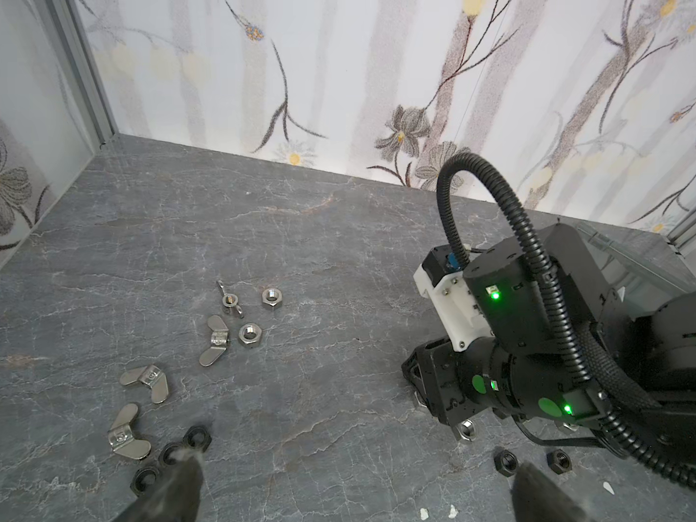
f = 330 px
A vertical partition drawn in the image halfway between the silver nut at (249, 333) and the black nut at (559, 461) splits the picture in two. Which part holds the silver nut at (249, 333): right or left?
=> left
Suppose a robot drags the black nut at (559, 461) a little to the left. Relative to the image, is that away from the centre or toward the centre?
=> toward the centre
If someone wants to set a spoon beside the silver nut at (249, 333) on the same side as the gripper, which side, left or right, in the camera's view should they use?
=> right
